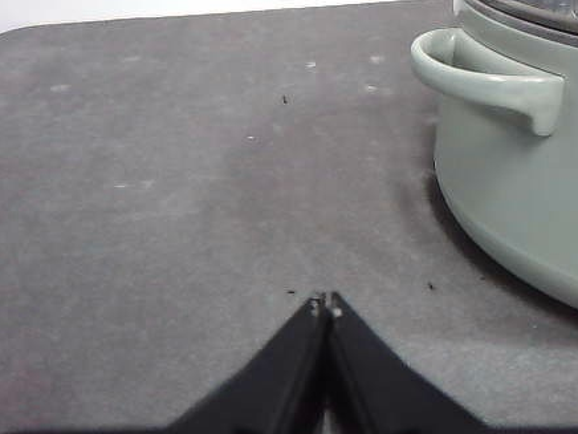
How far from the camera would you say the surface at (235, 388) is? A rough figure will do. 9 centimetres or so.
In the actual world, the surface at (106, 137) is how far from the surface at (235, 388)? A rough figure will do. Estimated: 42 centimetres.
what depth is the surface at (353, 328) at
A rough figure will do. Approximately 11 centimetres.
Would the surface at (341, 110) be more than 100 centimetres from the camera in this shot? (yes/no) no
